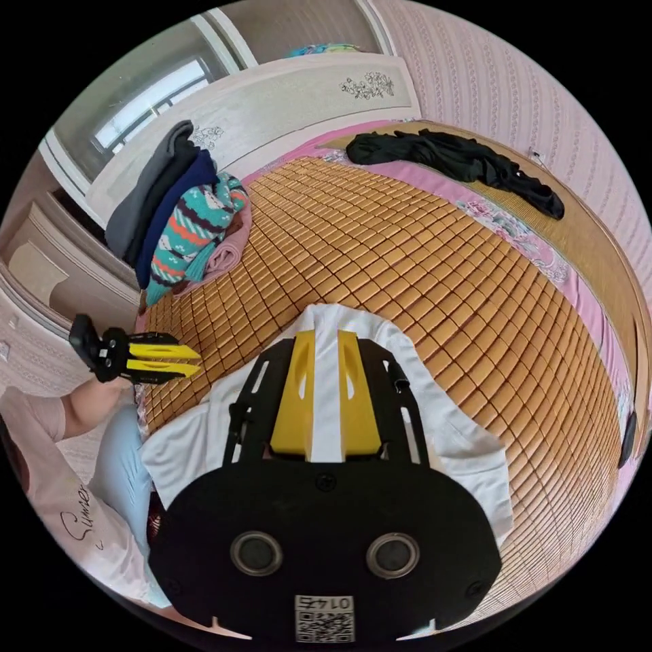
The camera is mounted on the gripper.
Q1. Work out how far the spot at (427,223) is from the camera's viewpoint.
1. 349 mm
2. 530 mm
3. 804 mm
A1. 1.

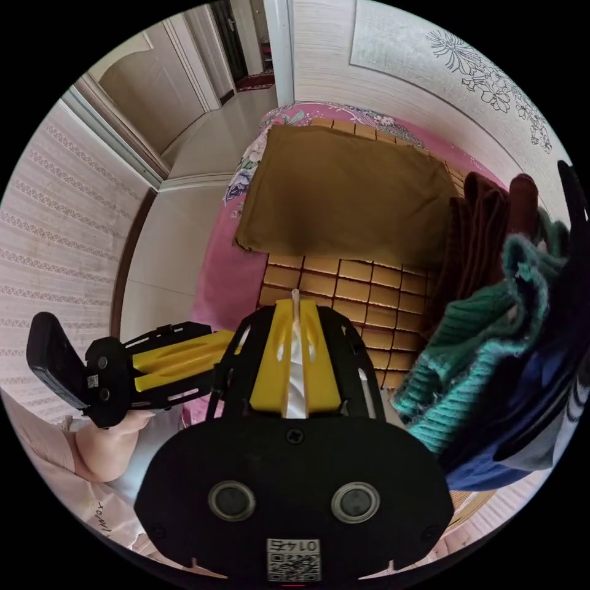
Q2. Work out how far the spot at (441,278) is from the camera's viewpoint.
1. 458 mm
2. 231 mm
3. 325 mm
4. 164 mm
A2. 4.

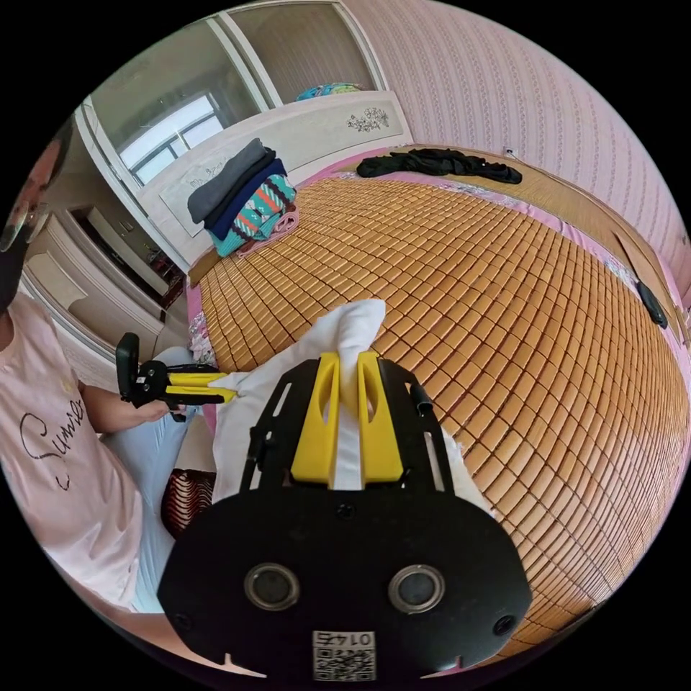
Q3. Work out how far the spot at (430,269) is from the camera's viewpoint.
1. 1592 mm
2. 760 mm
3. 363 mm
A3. 3.

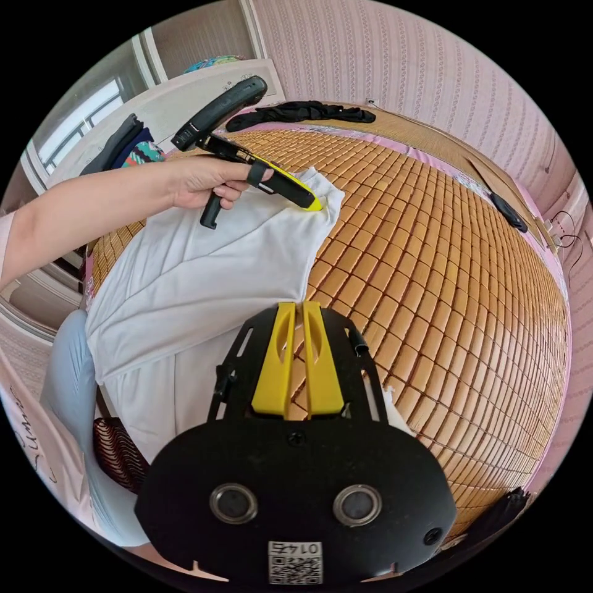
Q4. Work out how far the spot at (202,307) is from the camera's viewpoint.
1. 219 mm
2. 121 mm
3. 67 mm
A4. 1.

